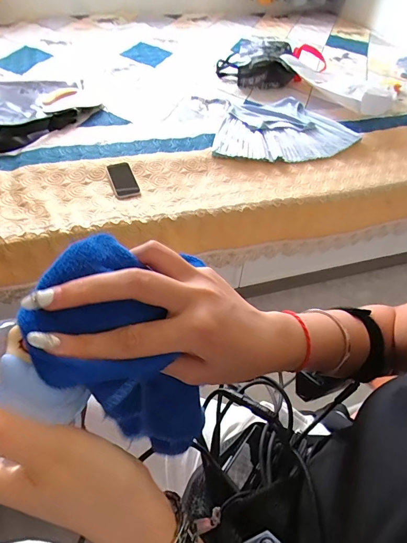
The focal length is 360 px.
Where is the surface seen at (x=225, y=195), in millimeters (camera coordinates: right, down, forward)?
(65, -223, 1049)

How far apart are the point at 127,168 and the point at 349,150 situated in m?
0.75

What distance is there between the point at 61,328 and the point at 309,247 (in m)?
1.12

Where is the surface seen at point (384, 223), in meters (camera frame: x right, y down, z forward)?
(0.635, -0.168, 1.247)

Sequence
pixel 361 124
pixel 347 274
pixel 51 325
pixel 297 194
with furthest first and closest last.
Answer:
pixel 347 274
pixel 361 124
pixel 297 194
pixel 51 325

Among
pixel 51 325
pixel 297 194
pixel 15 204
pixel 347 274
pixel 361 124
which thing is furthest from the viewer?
pixel 347 274

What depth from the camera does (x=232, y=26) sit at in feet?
7.34

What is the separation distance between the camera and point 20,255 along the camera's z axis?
0.90 meters

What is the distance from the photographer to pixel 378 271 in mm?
1491

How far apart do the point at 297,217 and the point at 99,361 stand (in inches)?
39.51

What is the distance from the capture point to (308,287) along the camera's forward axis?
137.1 centimetres

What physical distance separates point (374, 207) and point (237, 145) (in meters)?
0.49

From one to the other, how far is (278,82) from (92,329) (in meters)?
1.58

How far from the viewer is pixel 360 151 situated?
122.0 centimetres

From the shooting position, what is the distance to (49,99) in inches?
51.67

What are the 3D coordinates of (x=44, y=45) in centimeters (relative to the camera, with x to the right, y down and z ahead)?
(-80.8, -114.8, 180.6)

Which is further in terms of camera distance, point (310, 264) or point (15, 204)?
point (310, 264)

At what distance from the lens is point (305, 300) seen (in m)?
1.35

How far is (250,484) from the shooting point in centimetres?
35.2

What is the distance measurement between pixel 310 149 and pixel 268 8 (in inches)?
67.51

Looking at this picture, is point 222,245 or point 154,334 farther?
point 222,245

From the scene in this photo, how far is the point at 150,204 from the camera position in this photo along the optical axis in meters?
1.01
